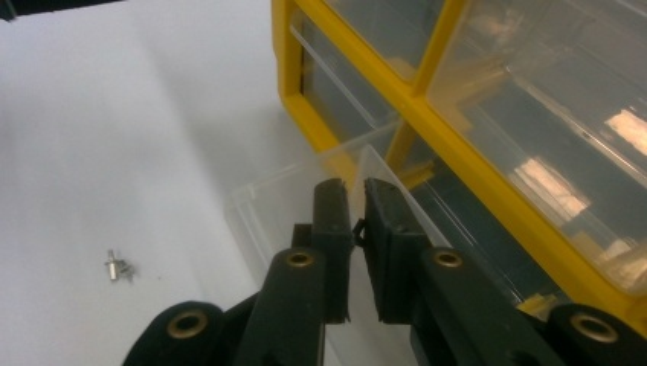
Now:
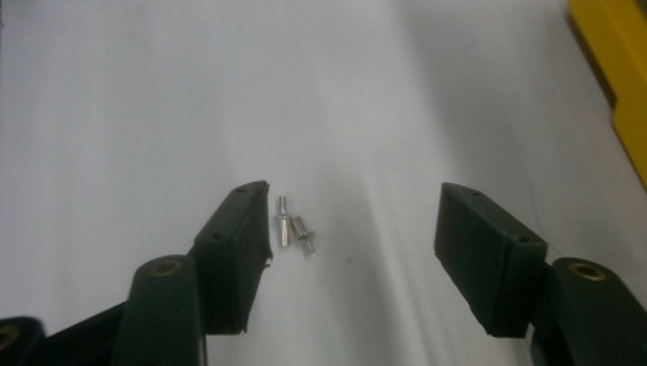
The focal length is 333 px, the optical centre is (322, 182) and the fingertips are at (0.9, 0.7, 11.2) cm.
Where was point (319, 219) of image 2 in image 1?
[137, 258]
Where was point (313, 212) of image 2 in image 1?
[133, 255]
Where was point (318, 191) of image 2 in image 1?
[136, 242]
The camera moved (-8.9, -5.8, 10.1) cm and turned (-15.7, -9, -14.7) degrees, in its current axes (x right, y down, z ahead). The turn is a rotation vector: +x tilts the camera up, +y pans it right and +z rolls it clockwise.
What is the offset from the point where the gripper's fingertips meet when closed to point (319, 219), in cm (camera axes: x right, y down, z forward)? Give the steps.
In image 1: (137, 258)
Lens distortion: small
Corrected for the turn = (137, 258) rotated by (15.7, 9, 14.7) degrees = (200, 125)
Parallax in x = 200 - 319 = -119 px
Pixels from centre = 200 - 322 = -122 px
Depth = (focal length · move right - pixels from centre · move ahead) / parallax = (333 · (-8.9) - (-122) · 10.1) / (-119) = (-2963.7 - (-1232.2)) / (-119) = -1731.5 / (-119) = 14.6 cm
Right of the camera = (x - centre x) · depth / focal length = (319 - 322) · 14.6 / 333 = -0.1 cm
Down from the camera = (y - centre y) · depth / focal length = (219 - 182) · 14.6 / 333 = 1.6 cm
From the fingertips = (right, down, depth) - fingertips = (-0.1, 1.6, 14.6) - (0.9, 0.7, 11.2) = (-1.0, 0.9, 3.4) cm
Between the fingers? no
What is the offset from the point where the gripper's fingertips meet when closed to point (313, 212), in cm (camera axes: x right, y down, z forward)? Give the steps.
In image 1: (133, 255)
Lens distortion: small
Corrected for the turn = (133, 255) rotated by (15.7, 9, 14.7) degrees = (197, 121)
Parallax in x = 197 - 313 = -116 px
Pixels from centre = 197 - 322 = -125 px
Depth = (focal length · move right - pixels from centre · move ahead) / parallax = (333 · (-8.9) - (-125) · 10.1) / (-116) = (-2963.7 - (-1262.5)) / (-116) = -1701.2 / (-116) = 14.7 cm
Right of the camera = (x - centre x) · depth / focal length = (313 - 322) · 14.7 / 333 = -0.4 cm
Down from the camera = (y - centre y) · depth / focal length = (212 - 182) · 14.7 / 333 = 1.3 cm
From the fingertips = (right, down, depth) - fingertips = (-0.4, 1.3, 14.7) - (0.9, 0.7, 11.2) = (-1.3, 0.6, 3.5) cm
Between the fingers? no
